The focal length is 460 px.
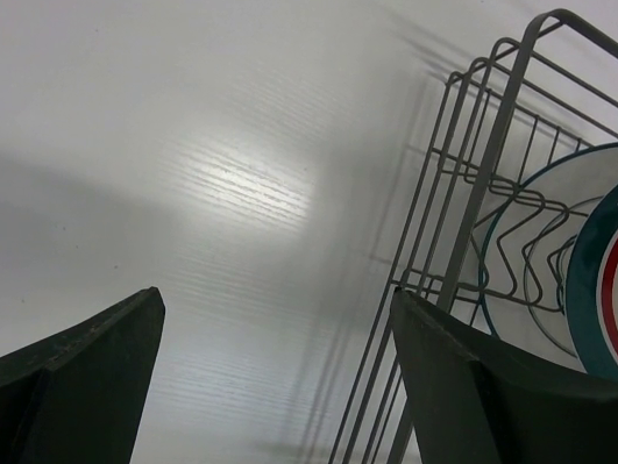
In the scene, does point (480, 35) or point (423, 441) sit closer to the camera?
point (423, 441)

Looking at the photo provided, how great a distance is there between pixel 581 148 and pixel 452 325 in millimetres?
431

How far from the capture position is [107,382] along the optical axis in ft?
0.334

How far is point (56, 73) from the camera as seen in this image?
268 millimetres

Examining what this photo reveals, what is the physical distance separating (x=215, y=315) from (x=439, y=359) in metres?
0.250

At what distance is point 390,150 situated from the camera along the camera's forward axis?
1.208 feet

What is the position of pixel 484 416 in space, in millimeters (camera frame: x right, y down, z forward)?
(29, 31, 76)

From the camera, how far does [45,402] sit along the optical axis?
76 mm

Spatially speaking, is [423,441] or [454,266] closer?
[423,441]

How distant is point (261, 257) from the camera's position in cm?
33.7

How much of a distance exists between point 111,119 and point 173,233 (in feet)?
0.272

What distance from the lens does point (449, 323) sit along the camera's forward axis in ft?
0.356

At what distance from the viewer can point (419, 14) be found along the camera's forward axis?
1.184 feet

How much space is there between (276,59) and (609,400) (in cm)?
30.9

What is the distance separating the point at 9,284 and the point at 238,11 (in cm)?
22.8

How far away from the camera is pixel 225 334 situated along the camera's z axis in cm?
33.2

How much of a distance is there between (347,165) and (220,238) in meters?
0.113

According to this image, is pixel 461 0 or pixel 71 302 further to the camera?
pixel 461 0

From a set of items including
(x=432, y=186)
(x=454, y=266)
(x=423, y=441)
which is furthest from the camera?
(x=432, y=186)

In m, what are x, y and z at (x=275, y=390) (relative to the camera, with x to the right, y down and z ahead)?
(-0.027, 0.124, 0.354)

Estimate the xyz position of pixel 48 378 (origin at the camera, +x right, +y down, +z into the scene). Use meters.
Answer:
(-0.046, 0.026, 0.077)

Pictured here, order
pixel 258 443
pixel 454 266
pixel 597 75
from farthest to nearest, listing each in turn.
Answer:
pixel 597 75 > pixel 258 443 > pixel 454 266

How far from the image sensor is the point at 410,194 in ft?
1.251
